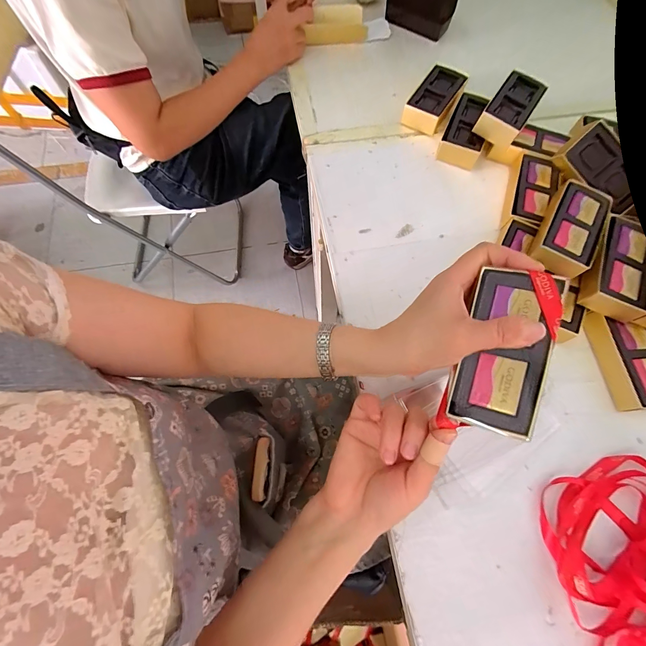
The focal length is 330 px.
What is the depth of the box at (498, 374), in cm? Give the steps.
Opposite edges: (525, 271), (484, 428)
Physical size ≈ 12.0 cm
Size in pixels = √((525 - 484)² + (428 - 271)²) = 162 px
Distance from the camera = focal length × physical size / size in pixels = 330 × 12.0 / 162 = 24.4 cm
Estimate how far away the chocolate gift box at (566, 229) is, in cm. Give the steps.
Opposite edges: (590, 187), (552, 273)
Physical size ≈ 11.1 cm
Size in pixels = √((590 - 552)² + (273 - 187)²) = 94 px
Distance from the camera = focal length × physical size / size in pixels = 330 × 11.1 / 94 = 39.0 cm
